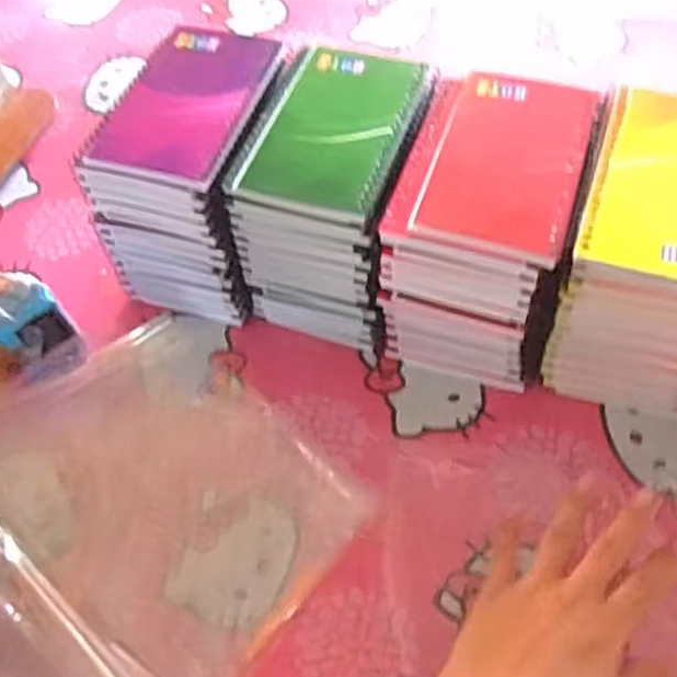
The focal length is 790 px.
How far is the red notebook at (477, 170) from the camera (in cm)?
46.1
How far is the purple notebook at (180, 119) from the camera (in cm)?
50.6
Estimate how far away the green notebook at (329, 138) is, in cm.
48.5
